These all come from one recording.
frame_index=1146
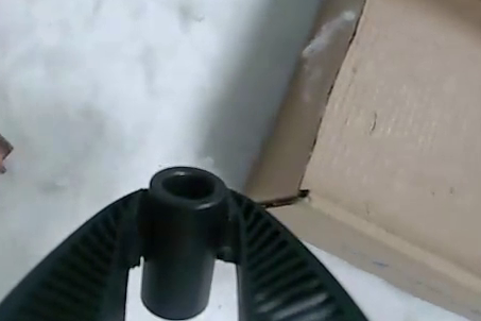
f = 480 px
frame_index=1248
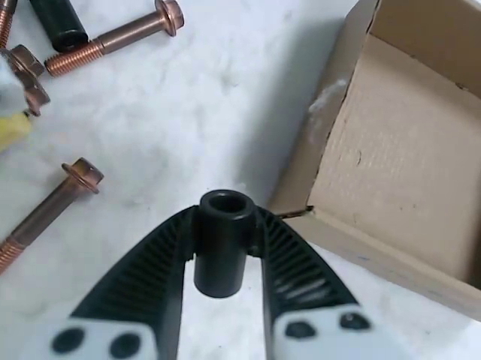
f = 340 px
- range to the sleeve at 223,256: 11.9 centimetres
